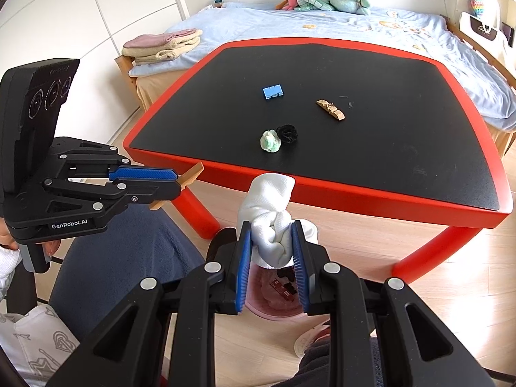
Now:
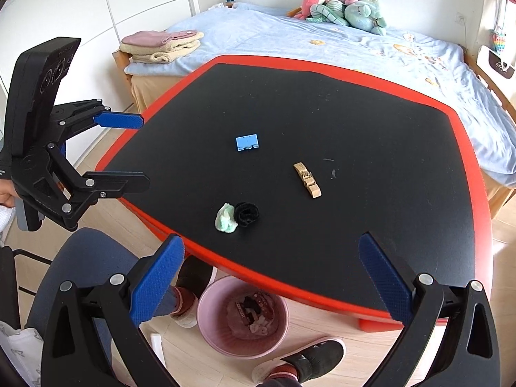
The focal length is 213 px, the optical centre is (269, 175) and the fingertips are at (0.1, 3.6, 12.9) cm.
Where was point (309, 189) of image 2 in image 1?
[335, 113]
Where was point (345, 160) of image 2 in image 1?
[358, 96]
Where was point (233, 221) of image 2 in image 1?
[277, 139]
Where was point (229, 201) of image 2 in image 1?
[268, 129]
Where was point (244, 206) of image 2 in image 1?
[285, 127]
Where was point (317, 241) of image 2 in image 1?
[351, 148]
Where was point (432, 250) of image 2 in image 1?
[448, 157]
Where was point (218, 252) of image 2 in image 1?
[267, 169]
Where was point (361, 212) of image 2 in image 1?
[381, 127]
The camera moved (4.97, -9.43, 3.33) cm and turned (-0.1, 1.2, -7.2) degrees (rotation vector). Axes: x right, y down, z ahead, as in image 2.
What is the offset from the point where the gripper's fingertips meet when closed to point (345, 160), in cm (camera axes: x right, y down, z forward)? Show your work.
Match in image 1: (358, 96)
Lens distortion: too large to triangulate
Depth by eye ≈ 29.3 cm
Right of the camera ≈ 10.9 cm
Down from the camera ≈ -2.2 cm
From the fingertips = (right, down, depth) − fingertips = (10.9, -2.2, 29.3) − (0.1, 3.6, 12.9) = (10.8, -5.8, 16.4) cm
Between the fingers? no
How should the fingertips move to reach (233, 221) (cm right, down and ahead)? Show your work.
Match in image 1: (277, 139)
Lens distortion: small
With the camera's turn undone = (277, 139) rotated by (0.1, -1.2, 7.2) degrees = (277, 140)
Disparity in y = 140 − 221 = -81 px
Pixels from centre = 140 − 175 = -35 px
Depth = (focal length × move down − pixels from centre × move ahead) ÷ disparity = (213 × (-9.43) − (-35) × 3.33) ÷ (-81) = (-2008.59 − (-116.55)) ÷ (-81) = -1892.04 ÷ (-81) = 23.4 cm
Right of the camera ≈ -4.1 cm
Down from the camera ≈ 5.2 cm
From the fingertips = (right, down, depth) − fingertips = (-4.1, 5.2, 23.4) − (0.1, 3.6, 12.9) = (-4.2, 1.6, 10.5) cm
Between the fingers? no
